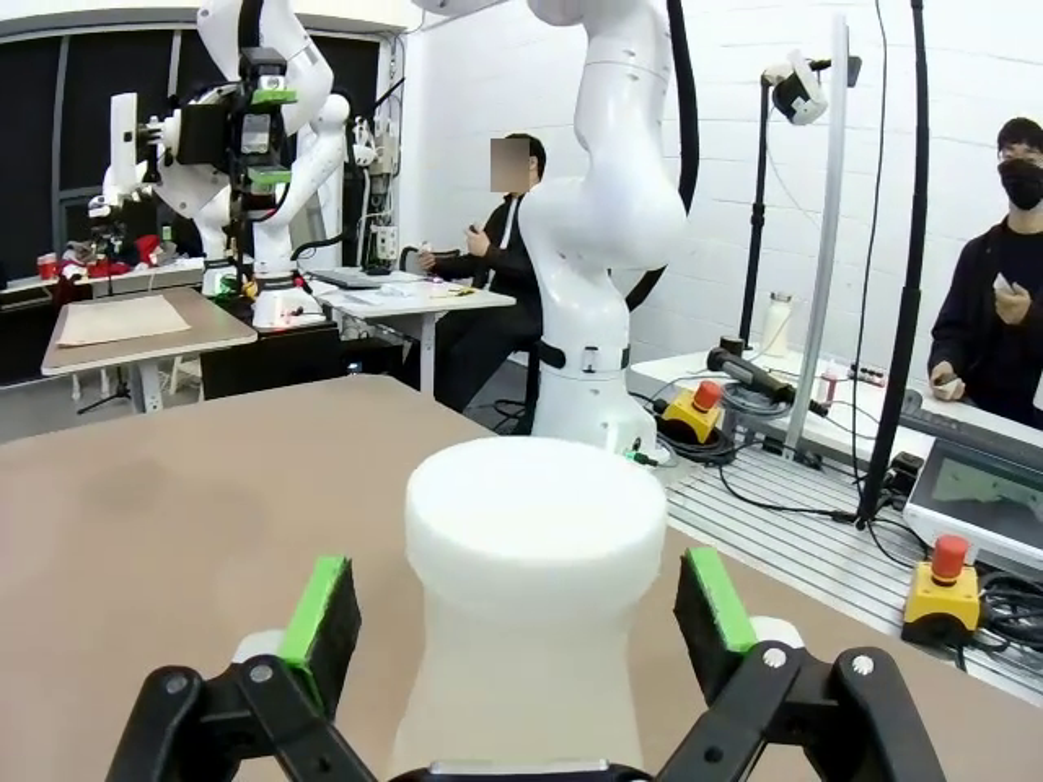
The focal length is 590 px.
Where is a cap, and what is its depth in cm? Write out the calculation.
Pixel: (536, 518)
Edge pixels: (407, 527), (661, 541)
Apparent size = sqrt((661 - 407)^2 + (541 - 527)^2) = 254 px
True size ≈ 4.5 cm
Depth = focal length * true size / apparent size = 590 * 4.5 / 254 = 10.5 cm
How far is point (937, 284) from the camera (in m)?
1.96
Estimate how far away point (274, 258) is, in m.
1.56
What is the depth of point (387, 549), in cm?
38.2
